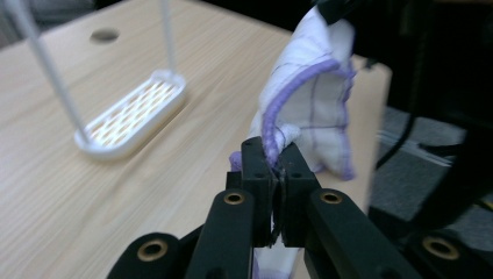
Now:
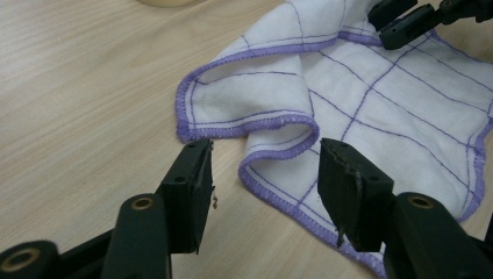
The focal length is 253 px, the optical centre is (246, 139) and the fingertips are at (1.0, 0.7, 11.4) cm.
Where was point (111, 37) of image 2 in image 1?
[81, 205]
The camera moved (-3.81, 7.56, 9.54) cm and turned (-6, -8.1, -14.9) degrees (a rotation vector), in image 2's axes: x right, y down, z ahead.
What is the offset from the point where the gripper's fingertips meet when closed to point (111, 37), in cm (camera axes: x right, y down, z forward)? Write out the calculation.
Same point in image 1: (81, 205)
Lens distortion: small
Corrected for the turn = (81, 205) rotated by (6, 8.1, 14.9) degrees = (122, 138)
Disparity in y = 138 - 37 = 101 px
Pixels from centre = 138 - 139 = -1 px
Depth = (focal length * move down - pixels from centre * move ahead) / disparity = (253 * 7.56 - (-1) * 9.54) / 101 = (1912.68 - (-9.54)) / 101 = 1922.22 / 101 = 19.0 cm
Right of the camera ≈ -10.3 cm
Down from the camera ≈ -7.7 cm
From the fingertips = (right, down, depth) - fingertips = (-10.3, -7.7, 19.0) - (1.0, 0.7, 11.4) = (-11.3, -8.4, 7.6) cm
Between the fingers? no
